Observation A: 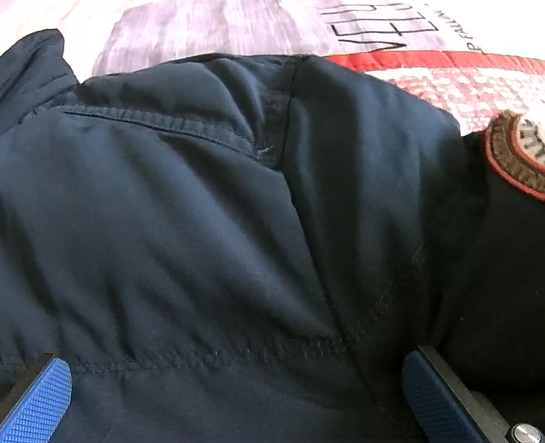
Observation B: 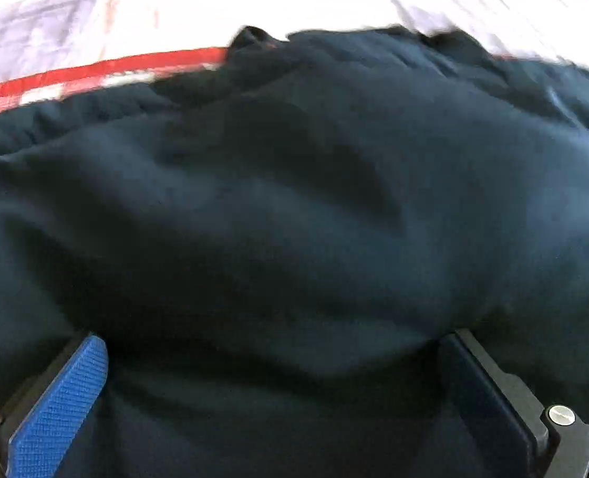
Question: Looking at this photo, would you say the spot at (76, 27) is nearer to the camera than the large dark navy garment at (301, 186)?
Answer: no

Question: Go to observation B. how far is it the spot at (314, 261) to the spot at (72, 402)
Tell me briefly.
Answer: ~8.3 cm

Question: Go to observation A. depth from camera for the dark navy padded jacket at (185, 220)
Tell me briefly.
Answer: It's roughly 10.5 cm from the lens.

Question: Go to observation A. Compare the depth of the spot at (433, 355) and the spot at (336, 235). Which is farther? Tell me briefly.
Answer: Farther: the spot at (336, 235)

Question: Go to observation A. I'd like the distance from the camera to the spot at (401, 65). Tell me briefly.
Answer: About 18.0 cm.

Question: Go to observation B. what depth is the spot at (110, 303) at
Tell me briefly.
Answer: The spot at (110, 303) sits about 10.5 cm away.

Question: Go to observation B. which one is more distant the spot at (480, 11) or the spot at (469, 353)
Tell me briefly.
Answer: The spot at (480, 11) is deeper.

